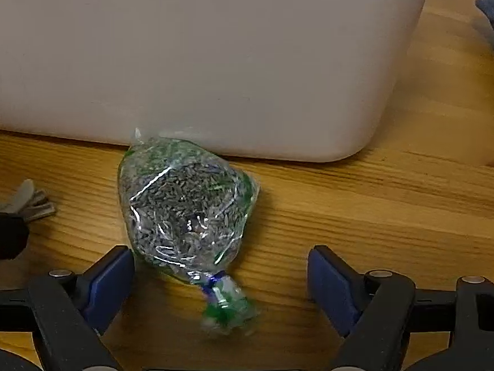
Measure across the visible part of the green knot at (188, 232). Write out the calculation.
Real size ≈ 3.9 cm
Edges: (126, 231), (244, 234)
Apparent size = sqrt((244 - 126)^2 + (234 - 231)^2) = 118 px
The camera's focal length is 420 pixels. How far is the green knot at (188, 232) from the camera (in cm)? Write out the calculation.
Depth = focal length * real size / apparent size = 420 * 3.9 / 118 = 13.9 cm
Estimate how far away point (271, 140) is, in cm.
18.3
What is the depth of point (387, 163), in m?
0.20
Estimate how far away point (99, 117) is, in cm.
18.3
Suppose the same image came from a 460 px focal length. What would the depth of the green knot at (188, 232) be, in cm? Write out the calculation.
Depth = focal length * real size / apparent size = 460 * 3.9 / 118 = 15.2 cm
